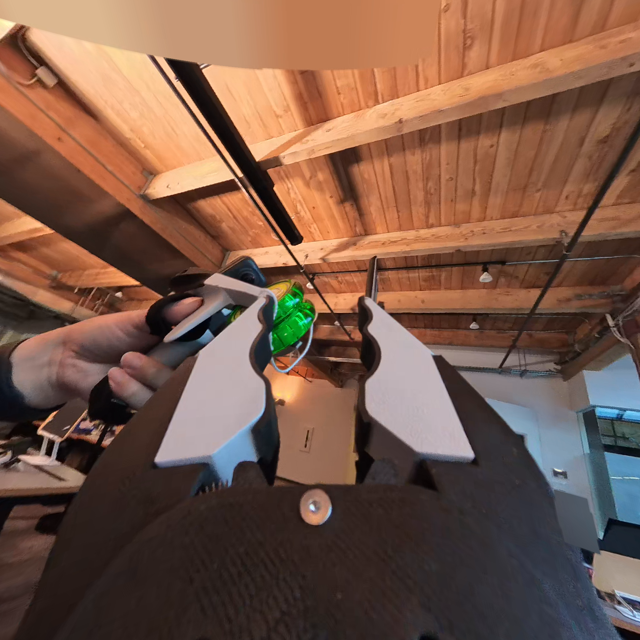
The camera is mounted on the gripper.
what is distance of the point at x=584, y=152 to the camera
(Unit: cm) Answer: 190.0 centimeters
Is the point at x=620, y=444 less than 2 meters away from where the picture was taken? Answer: no
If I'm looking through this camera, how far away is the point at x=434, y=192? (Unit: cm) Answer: 240.8 centimeters
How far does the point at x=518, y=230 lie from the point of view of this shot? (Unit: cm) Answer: 240.3 centimeters
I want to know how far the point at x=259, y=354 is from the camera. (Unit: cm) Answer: 9.8 centimeters
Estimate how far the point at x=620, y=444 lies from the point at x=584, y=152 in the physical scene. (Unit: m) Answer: 3.770 meters
